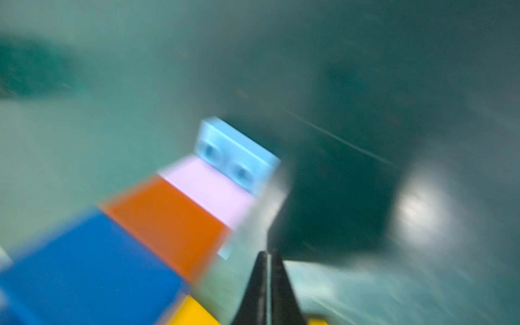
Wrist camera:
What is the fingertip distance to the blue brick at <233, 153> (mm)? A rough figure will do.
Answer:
59
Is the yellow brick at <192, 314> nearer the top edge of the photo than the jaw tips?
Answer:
no
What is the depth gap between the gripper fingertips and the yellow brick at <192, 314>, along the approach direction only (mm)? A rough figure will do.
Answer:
13
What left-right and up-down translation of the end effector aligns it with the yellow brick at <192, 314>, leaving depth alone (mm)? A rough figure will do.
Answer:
left: 55 / down: 75
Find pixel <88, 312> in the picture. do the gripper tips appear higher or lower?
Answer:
higher
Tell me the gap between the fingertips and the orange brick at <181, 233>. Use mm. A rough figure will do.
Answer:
56
